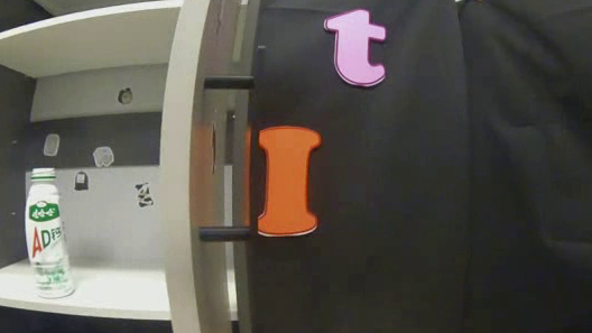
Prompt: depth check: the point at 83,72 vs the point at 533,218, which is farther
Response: point at 533,218

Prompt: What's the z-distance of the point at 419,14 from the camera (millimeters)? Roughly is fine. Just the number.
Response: 1095

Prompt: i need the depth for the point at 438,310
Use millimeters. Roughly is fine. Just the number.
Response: 1024

